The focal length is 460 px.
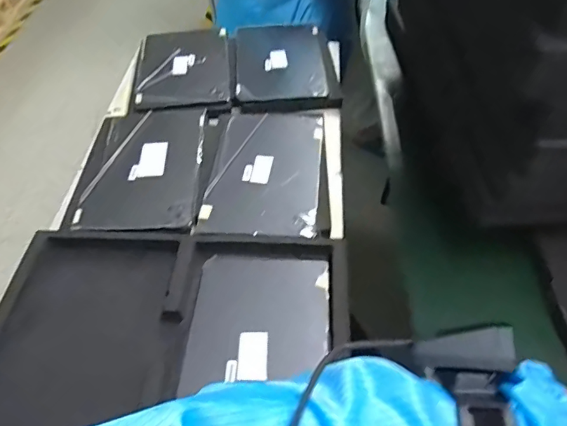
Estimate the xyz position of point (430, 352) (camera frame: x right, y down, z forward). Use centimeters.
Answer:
(10.6, 10.0, 33.1)

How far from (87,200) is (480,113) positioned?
540 millimetres

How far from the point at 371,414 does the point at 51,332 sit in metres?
0.44

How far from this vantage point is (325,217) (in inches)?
25.78

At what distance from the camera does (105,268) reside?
0.61m

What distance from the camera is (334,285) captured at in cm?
59.1

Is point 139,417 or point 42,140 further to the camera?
point 42,140

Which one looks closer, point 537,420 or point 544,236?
point 537,420

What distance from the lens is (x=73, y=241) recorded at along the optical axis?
24.49 inches

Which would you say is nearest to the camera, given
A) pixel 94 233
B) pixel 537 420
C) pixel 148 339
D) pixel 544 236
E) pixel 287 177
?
pixel 537 420

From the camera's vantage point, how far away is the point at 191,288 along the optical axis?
0.59 metres

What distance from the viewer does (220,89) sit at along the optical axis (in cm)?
84.0

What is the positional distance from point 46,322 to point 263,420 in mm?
413

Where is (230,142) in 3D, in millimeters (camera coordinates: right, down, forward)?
(-86, -114, 746)

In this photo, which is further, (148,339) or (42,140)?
(42,140)

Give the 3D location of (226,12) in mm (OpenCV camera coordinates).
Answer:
(-140, -498, 1149)

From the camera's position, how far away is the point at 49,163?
1632 millimetres

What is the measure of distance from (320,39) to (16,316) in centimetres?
74.1

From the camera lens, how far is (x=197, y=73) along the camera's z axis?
886 millimetres

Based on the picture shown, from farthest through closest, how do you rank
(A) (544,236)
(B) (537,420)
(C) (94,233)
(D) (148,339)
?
(C) (94,233), (D) (148,339), (A) (544,236), (B) (537,420)

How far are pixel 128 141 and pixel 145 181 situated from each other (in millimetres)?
91

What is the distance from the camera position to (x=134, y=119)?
79.8 centimetres

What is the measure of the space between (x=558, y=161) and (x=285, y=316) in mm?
350
